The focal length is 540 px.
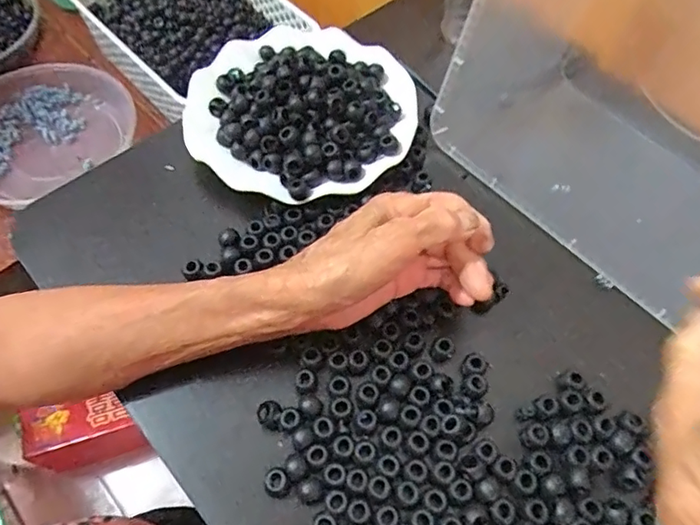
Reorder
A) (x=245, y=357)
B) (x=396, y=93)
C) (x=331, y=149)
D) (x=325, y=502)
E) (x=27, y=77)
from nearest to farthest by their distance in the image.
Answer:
1. (x=325, y=502)
2. (x=245, y=357)
3. (x=331, y=149)
4. (x=396, y=93)
5. (x=27, y=77)

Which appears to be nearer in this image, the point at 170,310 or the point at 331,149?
the point at 170,310

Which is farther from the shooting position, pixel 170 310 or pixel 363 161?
pixel 363 161

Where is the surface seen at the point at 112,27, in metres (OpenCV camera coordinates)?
(-0.324, -0.321, 0.730)

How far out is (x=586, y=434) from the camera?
326mm

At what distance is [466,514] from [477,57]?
1.019 ft

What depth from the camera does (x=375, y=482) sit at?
1.011 ft

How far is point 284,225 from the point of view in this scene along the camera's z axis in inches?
15.51

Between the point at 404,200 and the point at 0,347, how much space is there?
0.247 metres

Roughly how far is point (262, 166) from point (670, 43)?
1.228 feet

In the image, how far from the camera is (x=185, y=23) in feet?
2.185

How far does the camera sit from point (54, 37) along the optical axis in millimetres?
782

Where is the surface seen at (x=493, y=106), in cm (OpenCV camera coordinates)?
(12.4, -13.4, 46.0)

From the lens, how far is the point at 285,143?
15.65 inches

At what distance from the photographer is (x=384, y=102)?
0.432 meters

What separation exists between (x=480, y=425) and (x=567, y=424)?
0.052 m

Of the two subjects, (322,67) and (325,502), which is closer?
(325,502)

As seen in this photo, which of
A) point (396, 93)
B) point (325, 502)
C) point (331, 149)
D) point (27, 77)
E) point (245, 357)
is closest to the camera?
point (325, 502)

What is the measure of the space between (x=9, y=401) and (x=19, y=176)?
1.621ft

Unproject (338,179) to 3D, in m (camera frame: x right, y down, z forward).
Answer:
(-0.008, -0.062, 0.399)

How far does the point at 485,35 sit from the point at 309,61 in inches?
5.57

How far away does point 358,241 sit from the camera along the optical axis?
29.9 centimetres

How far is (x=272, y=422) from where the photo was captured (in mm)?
325
